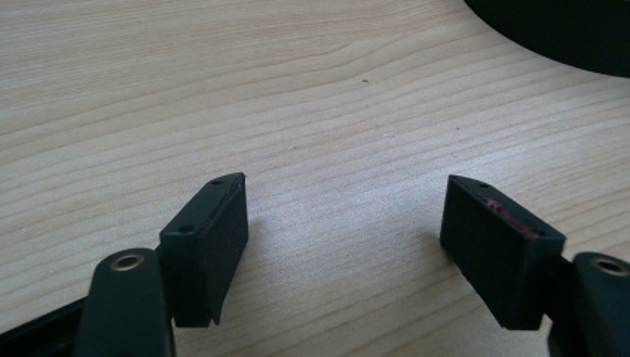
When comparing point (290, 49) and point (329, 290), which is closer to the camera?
point (329, 290)

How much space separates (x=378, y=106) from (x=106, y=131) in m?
0.114

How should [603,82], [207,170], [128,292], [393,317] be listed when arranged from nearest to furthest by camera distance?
[128,292], [393,317], [207,170], [603,82]

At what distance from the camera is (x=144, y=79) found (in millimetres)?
145

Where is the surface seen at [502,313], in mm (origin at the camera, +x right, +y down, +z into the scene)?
(40, 28, 68)

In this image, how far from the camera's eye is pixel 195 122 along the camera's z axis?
13.4 cm

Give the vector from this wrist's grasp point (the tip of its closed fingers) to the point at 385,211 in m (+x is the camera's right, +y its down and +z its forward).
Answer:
(0.016, 0.005, 0.003)

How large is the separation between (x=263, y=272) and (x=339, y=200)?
0.121 feet

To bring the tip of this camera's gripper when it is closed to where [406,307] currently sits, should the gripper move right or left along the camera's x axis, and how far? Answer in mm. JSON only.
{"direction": "right", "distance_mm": 19}

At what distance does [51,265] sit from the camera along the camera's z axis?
0.104 metres

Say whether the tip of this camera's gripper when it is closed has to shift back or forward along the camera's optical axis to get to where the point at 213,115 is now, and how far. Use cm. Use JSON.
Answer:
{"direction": "forward", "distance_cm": 2.2}

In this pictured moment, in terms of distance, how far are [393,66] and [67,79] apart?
14.8 centimetres

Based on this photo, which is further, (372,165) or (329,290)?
(372,165)

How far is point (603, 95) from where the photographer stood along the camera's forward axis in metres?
0.147

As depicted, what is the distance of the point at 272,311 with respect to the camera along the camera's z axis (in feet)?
0.328

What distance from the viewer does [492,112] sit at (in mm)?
141

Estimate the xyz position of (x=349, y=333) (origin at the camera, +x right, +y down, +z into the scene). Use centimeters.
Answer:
(1.0, 4.7, 9.7)

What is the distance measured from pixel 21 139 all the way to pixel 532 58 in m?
0.231

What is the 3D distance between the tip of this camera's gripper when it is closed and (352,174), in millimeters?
15

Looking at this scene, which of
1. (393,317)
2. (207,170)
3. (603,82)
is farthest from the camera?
(603,82)

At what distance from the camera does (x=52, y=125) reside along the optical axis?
13.1cm

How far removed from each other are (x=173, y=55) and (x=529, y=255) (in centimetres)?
15.9

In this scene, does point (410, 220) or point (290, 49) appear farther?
point (290, 49)

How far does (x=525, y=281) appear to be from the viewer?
6.3cm

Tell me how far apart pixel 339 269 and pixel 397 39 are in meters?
0.119

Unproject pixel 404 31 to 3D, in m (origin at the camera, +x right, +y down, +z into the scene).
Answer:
(0.046, -0.075, 0.165)

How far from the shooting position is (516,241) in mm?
64
